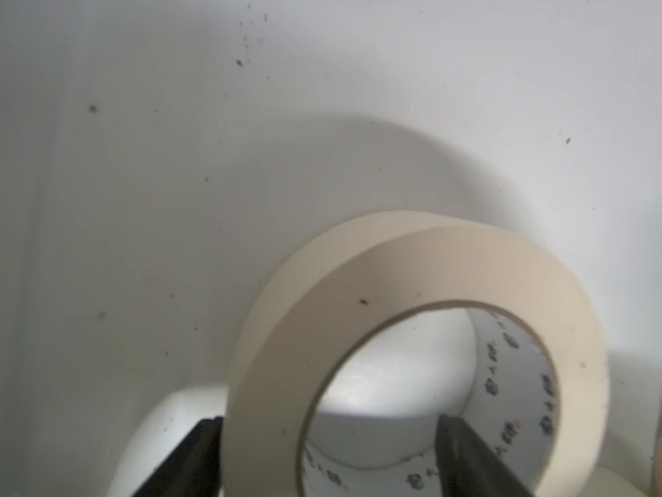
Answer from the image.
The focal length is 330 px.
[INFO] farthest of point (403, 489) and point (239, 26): Point (403, 489).
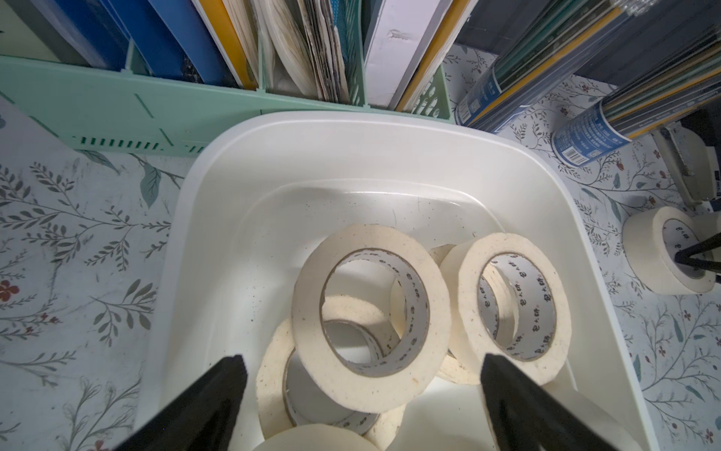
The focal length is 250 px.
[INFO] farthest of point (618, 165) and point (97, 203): Point (618, 165).
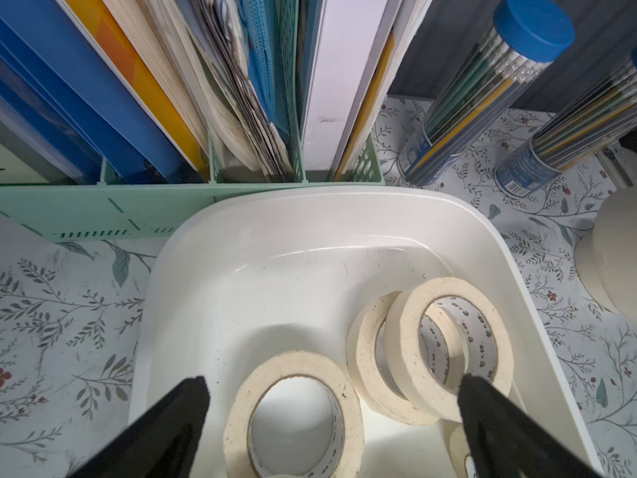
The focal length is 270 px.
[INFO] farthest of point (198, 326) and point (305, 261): Point (305, 261).
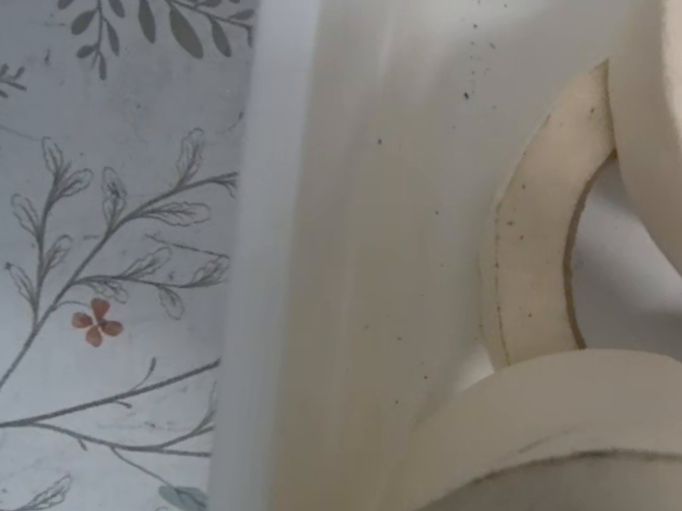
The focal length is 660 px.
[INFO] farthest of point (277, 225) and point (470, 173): Point (470, 173).
